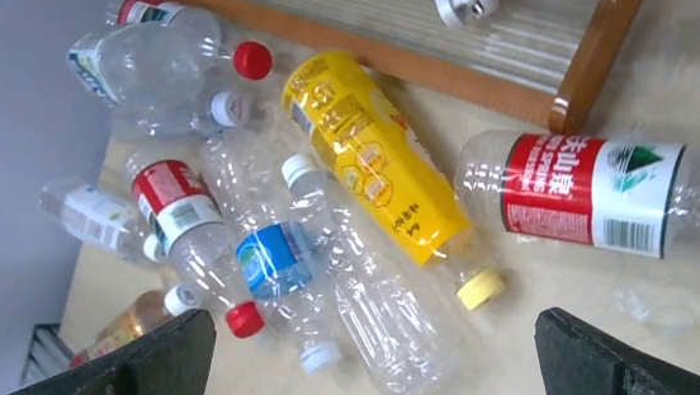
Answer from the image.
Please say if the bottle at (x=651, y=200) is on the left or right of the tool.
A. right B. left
A
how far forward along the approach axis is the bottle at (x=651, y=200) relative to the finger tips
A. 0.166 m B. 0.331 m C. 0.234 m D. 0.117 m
D
